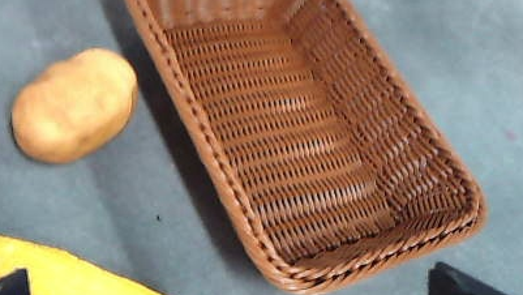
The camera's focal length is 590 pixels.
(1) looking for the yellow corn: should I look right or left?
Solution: left
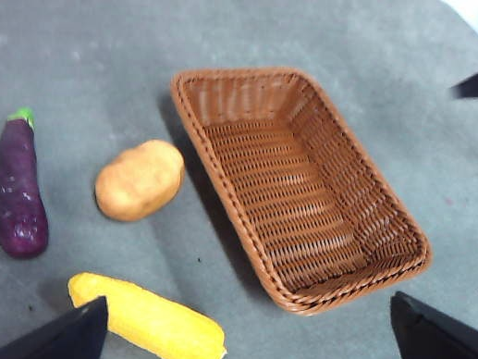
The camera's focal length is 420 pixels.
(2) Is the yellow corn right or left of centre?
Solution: left
